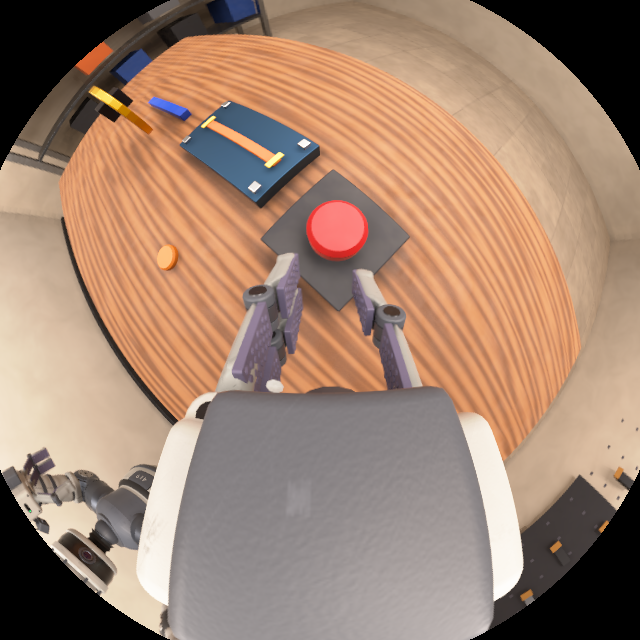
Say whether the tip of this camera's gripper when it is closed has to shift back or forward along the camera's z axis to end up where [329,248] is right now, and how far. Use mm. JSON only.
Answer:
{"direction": "forward", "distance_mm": 55}

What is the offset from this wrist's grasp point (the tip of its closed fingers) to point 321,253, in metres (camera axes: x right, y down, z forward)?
(-0.003, -0.047, 0.063)

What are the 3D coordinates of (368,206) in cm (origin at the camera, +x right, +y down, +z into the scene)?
(5.4, -12.6, 20.9)

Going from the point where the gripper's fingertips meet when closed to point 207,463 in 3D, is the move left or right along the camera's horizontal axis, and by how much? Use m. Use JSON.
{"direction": "left", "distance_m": 0.016}

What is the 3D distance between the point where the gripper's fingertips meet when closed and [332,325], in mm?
150

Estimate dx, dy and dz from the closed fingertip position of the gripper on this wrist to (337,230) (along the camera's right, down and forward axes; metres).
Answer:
(0.012, -0.067, 0.052)

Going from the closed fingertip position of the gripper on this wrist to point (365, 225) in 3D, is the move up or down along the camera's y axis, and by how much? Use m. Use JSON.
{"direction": "up", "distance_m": 0.074}

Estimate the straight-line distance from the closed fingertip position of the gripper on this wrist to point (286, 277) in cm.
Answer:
3.5

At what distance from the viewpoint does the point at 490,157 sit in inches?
8.82

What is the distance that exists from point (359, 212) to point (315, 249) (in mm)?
56

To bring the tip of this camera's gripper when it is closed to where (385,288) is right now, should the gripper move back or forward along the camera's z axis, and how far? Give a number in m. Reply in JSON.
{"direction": "forward", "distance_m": 0.139}

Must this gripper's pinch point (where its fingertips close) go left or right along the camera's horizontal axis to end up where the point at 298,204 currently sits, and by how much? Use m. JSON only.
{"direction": "left", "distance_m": 0.028}

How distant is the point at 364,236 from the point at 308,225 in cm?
5.4

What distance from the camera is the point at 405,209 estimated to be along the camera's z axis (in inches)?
9.97

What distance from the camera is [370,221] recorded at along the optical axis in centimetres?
21.1

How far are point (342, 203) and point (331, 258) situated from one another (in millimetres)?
56

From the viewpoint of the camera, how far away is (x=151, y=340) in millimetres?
294

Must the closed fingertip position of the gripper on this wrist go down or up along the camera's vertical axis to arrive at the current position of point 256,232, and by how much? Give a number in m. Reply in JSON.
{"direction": "up", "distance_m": 0.104}

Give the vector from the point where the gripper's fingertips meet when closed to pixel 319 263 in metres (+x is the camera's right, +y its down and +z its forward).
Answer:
(-0.005, -0.044, 0.088)

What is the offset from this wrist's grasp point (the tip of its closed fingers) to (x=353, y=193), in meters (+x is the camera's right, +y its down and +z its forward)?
(0.033, -0.126, 0.075)
